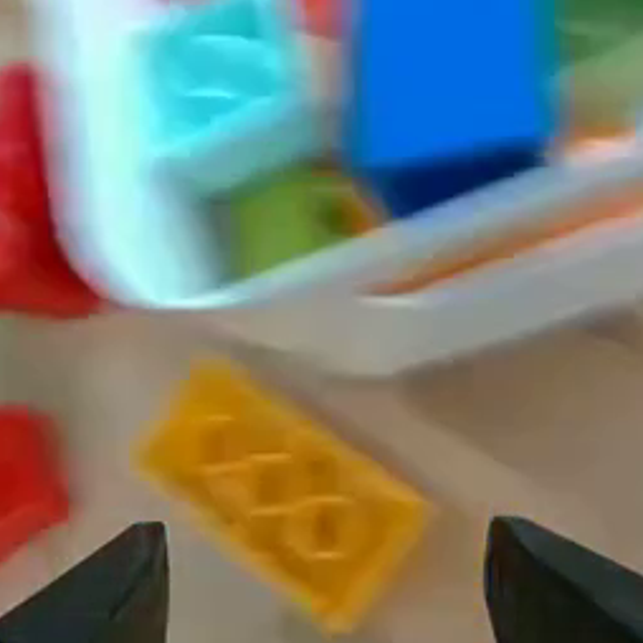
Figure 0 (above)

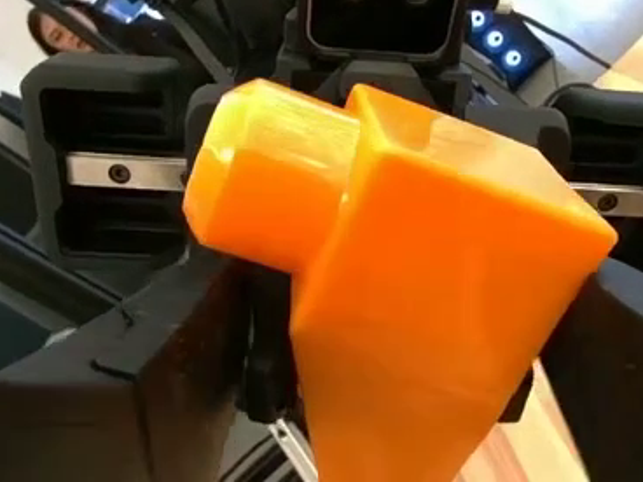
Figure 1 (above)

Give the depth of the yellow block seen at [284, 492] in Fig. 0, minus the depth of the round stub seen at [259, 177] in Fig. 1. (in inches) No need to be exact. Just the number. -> 4
